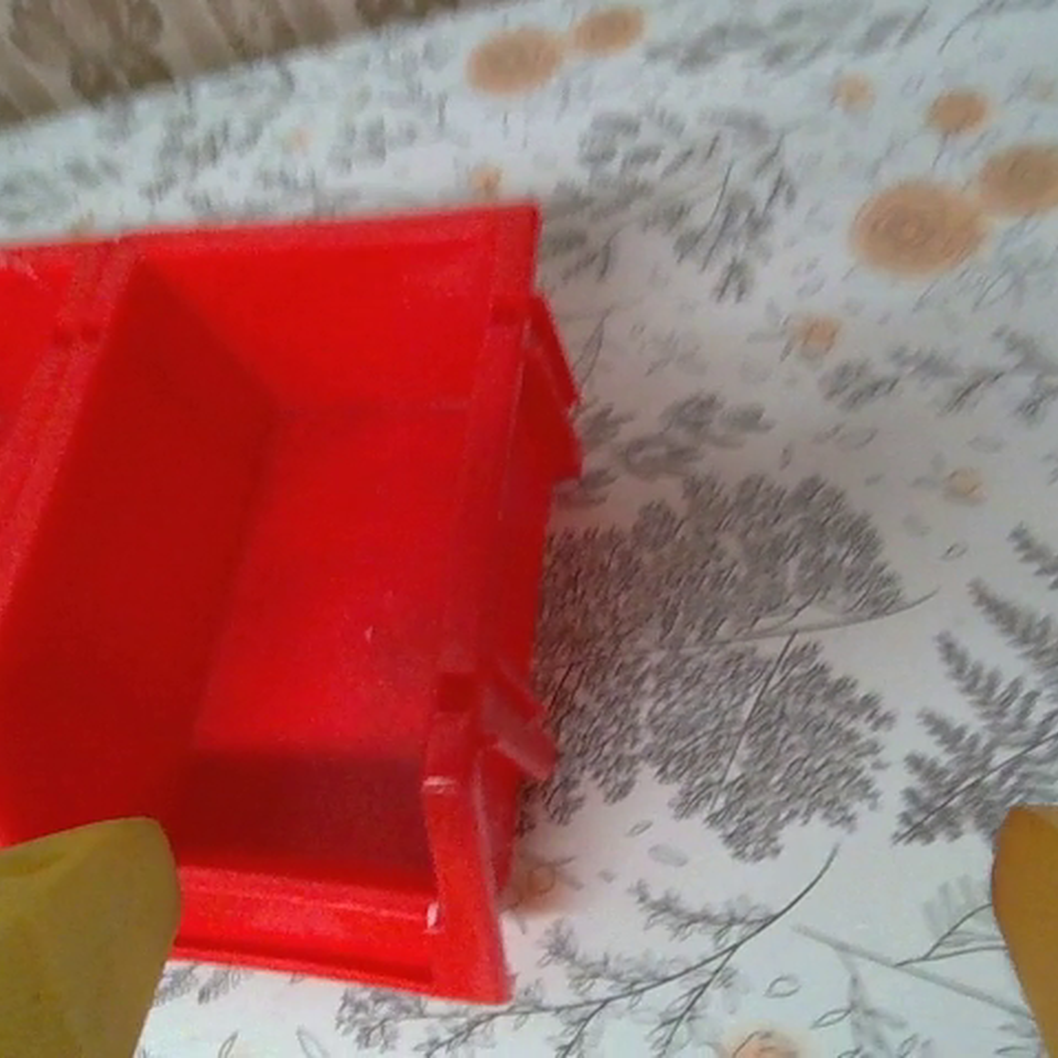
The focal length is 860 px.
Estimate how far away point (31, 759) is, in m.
0.20
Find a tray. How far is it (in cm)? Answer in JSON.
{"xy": [305, 915], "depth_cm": 18.6}
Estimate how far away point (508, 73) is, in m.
0.35
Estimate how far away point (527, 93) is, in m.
0.34
